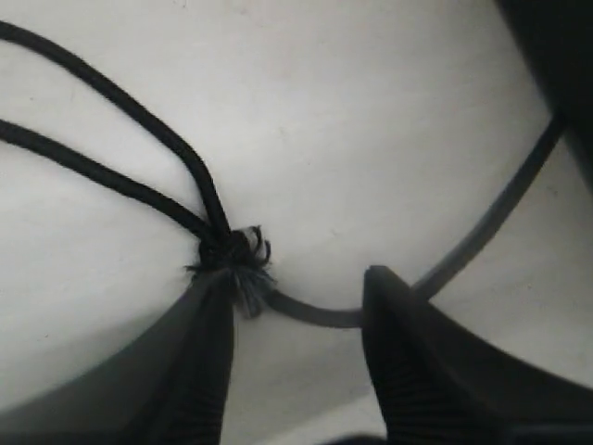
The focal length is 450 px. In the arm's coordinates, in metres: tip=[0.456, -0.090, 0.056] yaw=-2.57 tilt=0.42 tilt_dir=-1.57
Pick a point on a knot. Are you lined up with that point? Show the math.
Knot: pixel (236, 255)
Going straight down, the gripper lands at: (257, 276)
Gap right in the picture: about -0.009 m
Gap up in the picture: about 0.010 m
Picture right, in the arm's axes = (cos(yaw), sin(yaw)) = (cos(-2.57), sin(-2.57)) = (-0.841, -0.541)
Picture up, in the arm's axes = (-sin(yaw), cos(yaw)) = (0.541, -0.841)
Move = gap right * picture right + gap up * picture up = -0.009 * (-0.841, -0.541) + 0.010 * (0.541, -0.841) = (0.013, -0.004) m
New position = tip + move = (0.456, -0.090) + (0.013, -0.004) = (0.469, -0.094) m
Distance to move = sqrt(0.013^2 + (-0.004)^2) = 0.014 m
Lined up (within 0.02 m)? 0.014 < 0.02, so yes
